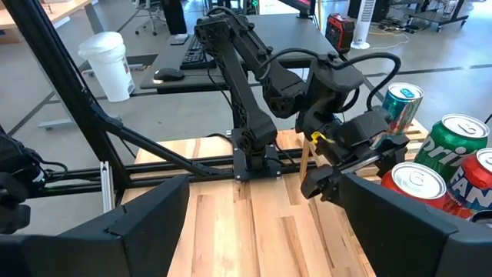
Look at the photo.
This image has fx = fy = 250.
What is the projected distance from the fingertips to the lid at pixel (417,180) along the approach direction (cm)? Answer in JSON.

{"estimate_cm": 15.1}

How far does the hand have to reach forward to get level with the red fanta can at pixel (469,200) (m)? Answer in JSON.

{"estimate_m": 0.168}

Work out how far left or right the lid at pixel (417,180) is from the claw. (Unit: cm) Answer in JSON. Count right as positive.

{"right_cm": 18.7}

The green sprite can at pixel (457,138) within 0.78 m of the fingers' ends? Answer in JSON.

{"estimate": true}

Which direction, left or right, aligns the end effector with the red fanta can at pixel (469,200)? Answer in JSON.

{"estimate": "right"}

